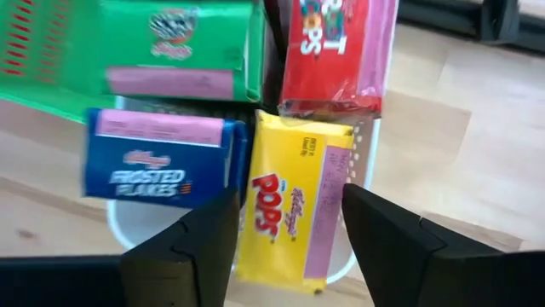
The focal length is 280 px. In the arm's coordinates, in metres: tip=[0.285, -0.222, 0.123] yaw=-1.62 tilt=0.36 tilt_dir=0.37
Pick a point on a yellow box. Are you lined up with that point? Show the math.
Yellow box: pixel (288, 196)
Going straight down, the gripper lands at: (298, 200)
Error right in the image ≈ -0.004 m
Error up in the image ≈ 0.002 m
Image right, in the arm's axes = (cos(yaw), sin(yaw)) = (cos(-1.62), sin(-1.62)) = (-0.049, -0.999)
Image up, in the arm's axes = (-sin(yaw), cos(yaw)) = (0.999, -0.049)
Move = error right × image right + error up × image up = -0.004 × (-0.049, -0.999) + 0.002 × (0.999, -0.049) = (0.002, 0.004) m
New position = tip + move = (0.285, -0.222) + (0.002, 0.004) = (0.287, -0.218) m
Distance to move = √(0.002² + 0.004²) = 0.004 m
Lined up (within 0.02 m)? 0.004 < 0.02, so yes
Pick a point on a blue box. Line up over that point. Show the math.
Blue box: pixel (157, 158)
Going straight down, the gripper lands at: (298, 200)
Error right in the image ≈ -0.057 m
Error up in the image ≈ 0.016 m
Image right, in the arm's axes = (cos(yaw), sin(yaw)) = (cos(-1.62), sin(-1.62)) = (-0.049, -0.999)
Image up, in the arm's axes = (-sin(yaw), cos(yaw)) = (0.999, -0.049)
Move = error right × image right + error up × image up = -0.057 × (-0.049, -0.999) + 0.016 × (0.999, -0.049) = (0.019, 0.056) m
New position = tip + move = (0.285, -0.222) + (0.019, 0.056) = (0.304, -0.166) m
Distance to move = √(0.019² + 0.056²) = 0.059 m
Lined up to begin with (within 0.02 m)? 0.059 ≥ 0.02, so no
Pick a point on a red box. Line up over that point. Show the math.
Red box: pixel (328, 51)
Going straight down, the gripper lands at: (298, 200)
Error right in the image ≈ 0.012 m
Error up in the image ≈ 0.060 m
Image right, in the arm's axes = (cos(yaw), sin(yaw)) = (cos(-1.62), sin(-1.62)) = (-0.049, -0.999)
Image up, in the arm's axes = (-sin(yaw), cos(yaw)) = (0.999, -0.049)
Move = error right × image right + error up × image up = 0.012 × (-0.049, -0.999) + 0.060 × (0.999, -0.049) = (0.059, -0.015) m
New position = tip + move = (0.285, -0.222) + (0.059, -0.015) = (0.344, -0.237) m
Distance to move = √(0.059² + (-0.015)²) = 0.061 m
Lined up to begin with (within 0.02 m)? 0.061 ≥ 0.02, so no
